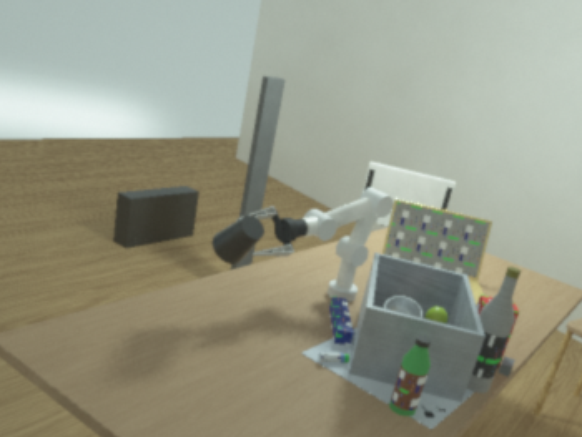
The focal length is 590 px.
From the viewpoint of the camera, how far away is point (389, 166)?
2820 mm

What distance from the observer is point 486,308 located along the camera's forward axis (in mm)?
1297

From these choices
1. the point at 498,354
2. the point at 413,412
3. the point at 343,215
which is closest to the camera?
the point at 413,412

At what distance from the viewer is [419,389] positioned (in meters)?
1.161

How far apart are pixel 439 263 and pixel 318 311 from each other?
0.660 m

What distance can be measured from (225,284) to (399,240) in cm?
72.0

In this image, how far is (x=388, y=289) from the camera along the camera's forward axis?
5.306 ft

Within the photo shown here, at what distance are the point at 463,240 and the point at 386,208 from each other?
545 mm

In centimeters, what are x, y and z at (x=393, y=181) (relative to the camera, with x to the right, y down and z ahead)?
(49.3, -17.4, 283.2)

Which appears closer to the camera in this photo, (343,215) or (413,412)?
(413,412)

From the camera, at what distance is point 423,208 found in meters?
2.068

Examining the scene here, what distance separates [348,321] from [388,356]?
0.213 meters

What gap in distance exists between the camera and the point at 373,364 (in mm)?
1281

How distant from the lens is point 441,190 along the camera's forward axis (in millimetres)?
2807

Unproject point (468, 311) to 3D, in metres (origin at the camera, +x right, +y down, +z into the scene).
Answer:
(0.429, 0.224, 1.390)

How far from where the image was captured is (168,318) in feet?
4.585
